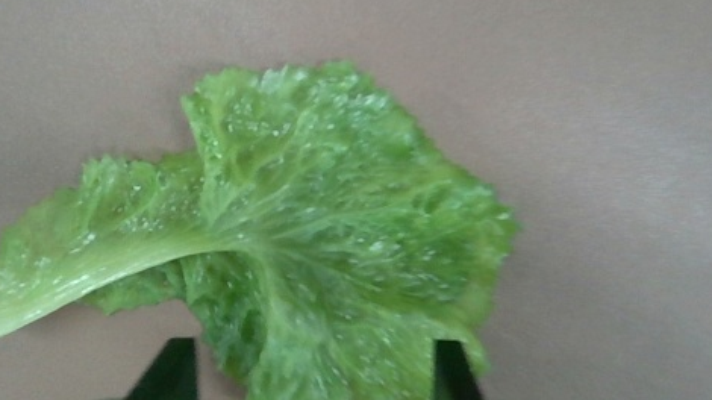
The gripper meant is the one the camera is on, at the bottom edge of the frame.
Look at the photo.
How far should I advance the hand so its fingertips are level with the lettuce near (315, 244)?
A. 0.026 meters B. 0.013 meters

A

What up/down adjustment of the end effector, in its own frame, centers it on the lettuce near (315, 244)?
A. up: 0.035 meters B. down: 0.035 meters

A

